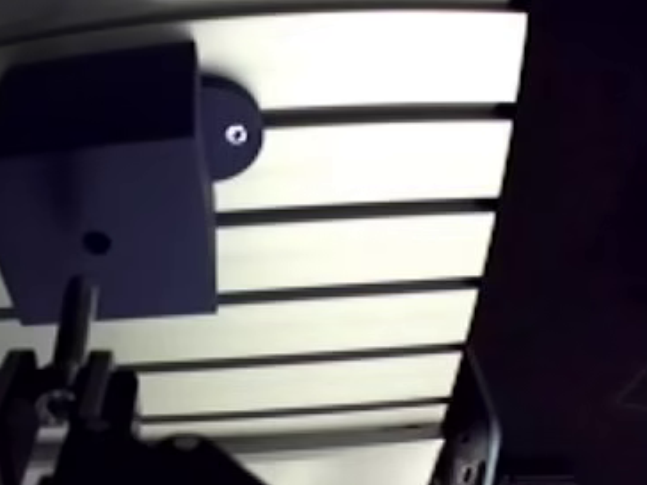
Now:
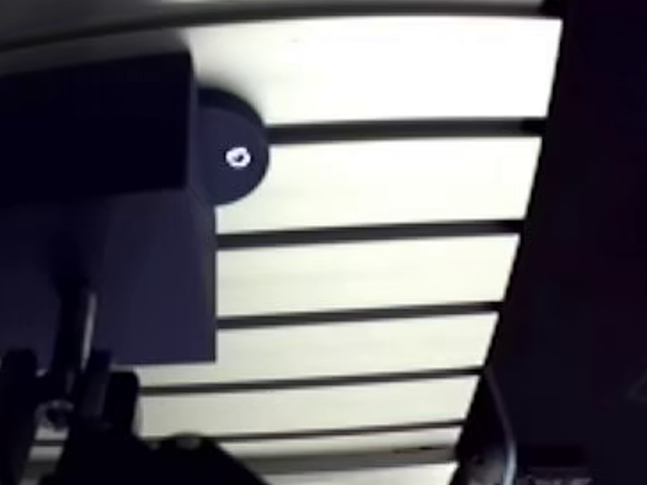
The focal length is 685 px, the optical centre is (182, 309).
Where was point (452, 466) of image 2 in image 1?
[438, 443]
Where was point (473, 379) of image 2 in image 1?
[456, 355]
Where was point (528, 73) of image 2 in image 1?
[498, 63]
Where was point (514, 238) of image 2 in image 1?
[490, 217]
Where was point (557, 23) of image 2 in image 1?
[523, 17]
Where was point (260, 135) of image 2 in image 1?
[256, 115]
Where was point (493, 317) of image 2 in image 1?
[473, 292]
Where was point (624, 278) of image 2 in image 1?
[608, 286]
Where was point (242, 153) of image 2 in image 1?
[239, 131]
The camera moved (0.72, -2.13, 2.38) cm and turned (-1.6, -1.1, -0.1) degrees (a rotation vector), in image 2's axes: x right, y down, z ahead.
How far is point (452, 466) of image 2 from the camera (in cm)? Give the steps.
Same point in image 1: (438, 443)
Lens distortion: too large to triangulate
Depth by eye ≈ 39.1 cm
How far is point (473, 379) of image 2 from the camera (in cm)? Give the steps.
Same point in image 1: (456, 355)
Lens distortion: too large to triangulate
Depth by eye ≈ 34.0 cm
